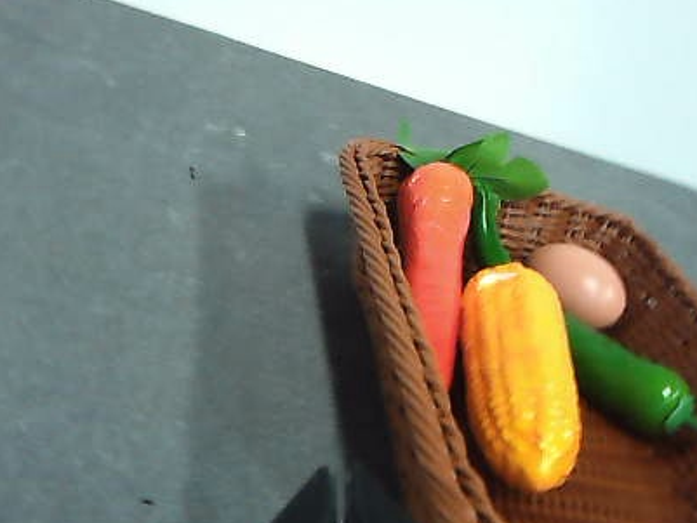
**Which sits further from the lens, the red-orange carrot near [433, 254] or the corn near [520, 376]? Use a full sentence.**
Looking at the corn near [520, 376] and the red-orange carrot near [433, 254], the one further back is the red-orange carrot.

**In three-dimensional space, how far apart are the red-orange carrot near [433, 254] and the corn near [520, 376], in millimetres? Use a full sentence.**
The real-world distance between the red-orange carrot near [433, 254] and the corn near [520, 376] is approximately 87mm.

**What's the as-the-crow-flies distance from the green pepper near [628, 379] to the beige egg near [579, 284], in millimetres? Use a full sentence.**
The green pepper near [628, 379] and the beige egg near [579, 284] sit about 75mm from each other.

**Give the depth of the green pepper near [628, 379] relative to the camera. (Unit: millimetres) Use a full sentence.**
The depth of the green pepper near [628, 379] is 368mm.

